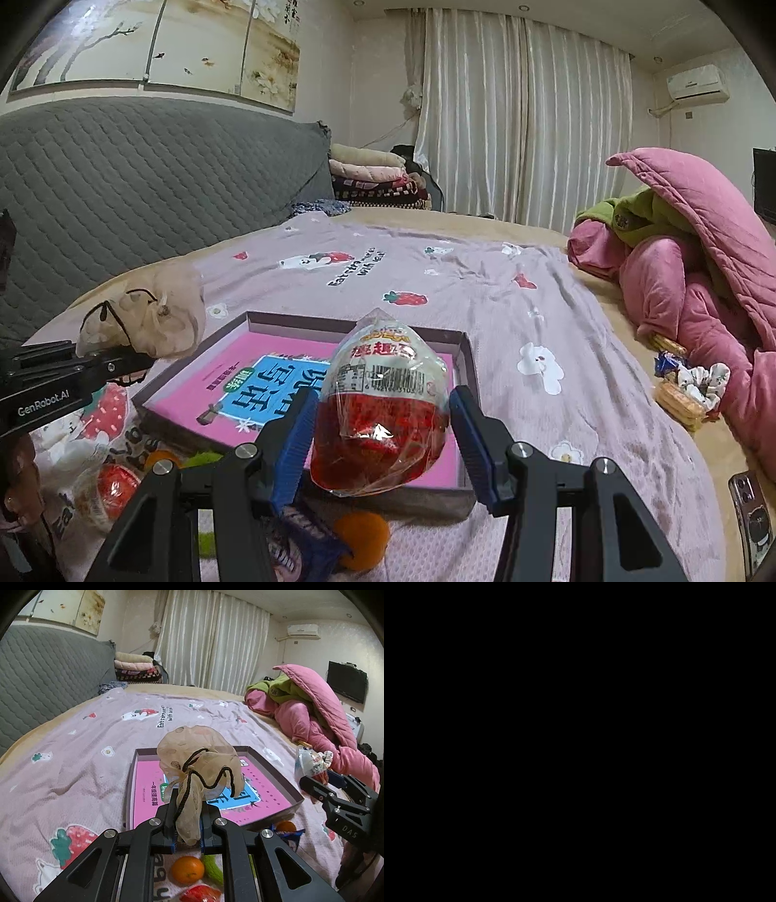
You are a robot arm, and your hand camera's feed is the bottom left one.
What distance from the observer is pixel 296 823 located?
0.669ft

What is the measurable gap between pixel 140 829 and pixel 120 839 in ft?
0.043

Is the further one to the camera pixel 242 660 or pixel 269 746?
pixel 242 660

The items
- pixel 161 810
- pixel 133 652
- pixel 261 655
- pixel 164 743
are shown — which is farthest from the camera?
pixel 261 655

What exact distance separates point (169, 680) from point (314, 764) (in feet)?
9.165

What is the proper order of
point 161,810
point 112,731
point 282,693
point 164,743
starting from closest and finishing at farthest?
point 161,810, point 164,743, point 112,731, point 282,693

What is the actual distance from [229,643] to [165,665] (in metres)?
1.321

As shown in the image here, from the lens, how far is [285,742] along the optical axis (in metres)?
0.510

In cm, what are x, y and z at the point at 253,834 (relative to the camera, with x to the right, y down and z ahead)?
(3.5, 4.4, 6.8)

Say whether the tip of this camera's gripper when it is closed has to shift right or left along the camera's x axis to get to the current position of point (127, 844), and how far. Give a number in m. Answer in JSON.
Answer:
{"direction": "left", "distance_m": 0.031}

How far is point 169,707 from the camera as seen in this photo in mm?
699

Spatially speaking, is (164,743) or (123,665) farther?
(123,665)

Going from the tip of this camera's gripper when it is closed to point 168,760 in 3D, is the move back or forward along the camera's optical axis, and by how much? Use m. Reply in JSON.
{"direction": "back", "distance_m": 0.021}

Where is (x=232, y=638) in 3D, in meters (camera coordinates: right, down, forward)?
(0.824, -2.231, 2.125)

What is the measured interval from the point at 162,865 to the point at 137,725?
44.3 centimetres

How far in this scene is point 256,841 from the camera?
6.3 centimetres

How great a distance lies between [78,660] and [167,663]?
6.326ft

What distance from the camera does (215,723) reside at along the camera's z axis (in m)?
0.603

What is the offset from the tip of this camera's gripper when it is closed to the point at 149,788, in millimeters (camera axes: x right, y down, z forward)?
(-73, 27, 128)

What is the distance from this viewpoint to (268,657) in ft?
7.854

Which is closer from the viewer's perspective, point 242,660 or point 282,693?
point 282,693

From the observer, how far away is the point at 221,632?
2.029 meters

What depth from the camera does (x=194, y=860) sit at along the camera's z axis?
0.139m

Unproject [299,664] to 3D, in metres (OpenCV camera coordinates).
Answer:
(2.146, -1.761, 1.898)

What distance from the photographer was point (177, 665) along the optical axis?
93.49 inches

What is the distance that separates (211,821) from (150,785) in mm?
206

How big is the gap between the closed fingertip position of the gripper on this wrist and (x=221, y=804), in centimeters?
13.2
